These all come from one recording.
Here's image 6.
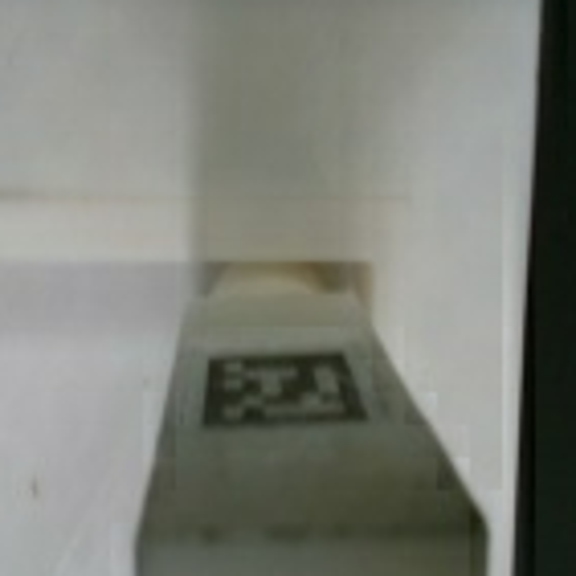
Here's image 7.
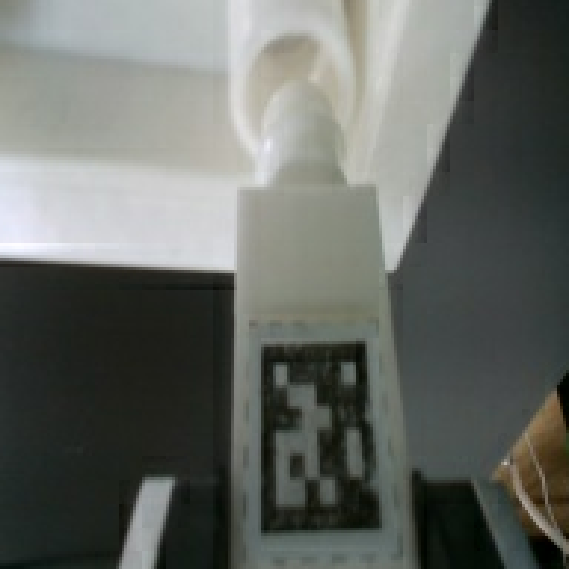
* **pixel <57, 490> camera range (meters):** 0.30
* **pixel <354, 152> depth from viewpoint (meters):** 0.14
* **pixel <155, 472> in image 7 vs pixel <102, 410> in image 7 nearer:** pixel <102, 410> in image 7
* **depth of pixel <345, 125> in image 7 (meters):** 0.13
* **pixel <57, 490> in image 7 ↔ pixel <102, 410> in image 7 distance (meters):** 0.07
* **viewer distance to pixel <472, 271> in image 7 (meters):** 0.22
